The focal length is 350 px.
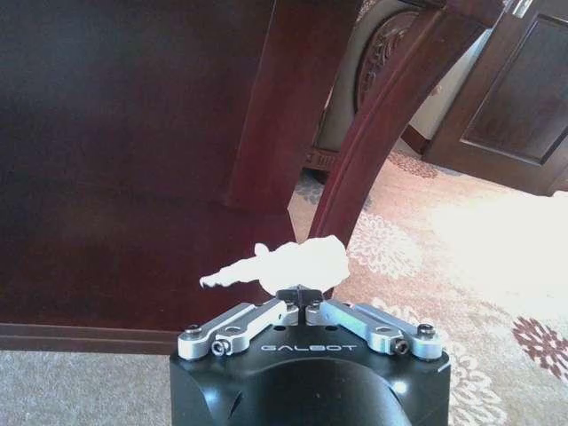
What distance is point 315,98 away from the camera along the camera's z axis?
2.719ft

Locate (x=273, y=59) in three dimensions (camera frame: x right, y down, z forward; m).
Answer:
(-0.016, -0.343, 0.764)

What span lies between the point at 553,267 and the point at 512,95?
894 millimetres

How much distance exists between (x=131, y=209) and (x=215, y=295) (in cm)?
30.8

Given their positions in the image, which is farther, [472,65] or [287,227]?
[472,65]

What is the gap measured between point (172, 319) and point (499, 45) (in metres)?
1.854

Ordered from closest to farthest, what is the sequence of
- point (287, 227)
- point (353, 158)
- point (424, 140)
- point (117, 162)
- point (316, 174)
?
point (353, 158)
point (117, 162)
point (287, 227)
point (316, 174)
point (424, 140)

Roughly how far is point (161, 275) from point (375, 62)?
87.9 cm

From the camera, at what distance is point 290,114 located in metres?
0.841

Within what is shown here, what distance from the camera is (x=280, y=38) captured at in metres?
0.742

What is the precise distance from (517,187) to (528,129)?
0.351m

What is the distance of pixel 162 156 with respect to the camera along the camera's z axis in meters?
0.845

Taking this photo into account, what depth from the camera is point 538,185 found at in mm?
2006

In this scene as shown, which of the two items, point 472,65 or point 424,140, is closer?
point 472,65

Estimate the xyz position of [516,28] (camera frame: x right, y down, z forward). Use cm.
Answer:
(107.6, -85.2, 157.5)

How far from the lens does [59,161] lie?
2.638 feet

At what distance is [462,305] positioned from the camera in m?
1.019

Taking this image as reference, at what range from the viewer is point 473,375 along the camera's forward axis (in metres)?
0.820

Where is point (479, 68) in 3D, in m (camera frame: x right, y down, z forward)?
(0.969, -0.713, 1.677)

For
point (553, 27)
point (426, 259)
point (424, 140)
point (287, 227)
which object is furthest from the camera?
point (424, 140)

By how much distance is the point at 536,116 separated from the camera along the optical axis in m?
1.793

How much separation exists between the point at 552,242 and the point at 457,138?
0.681m
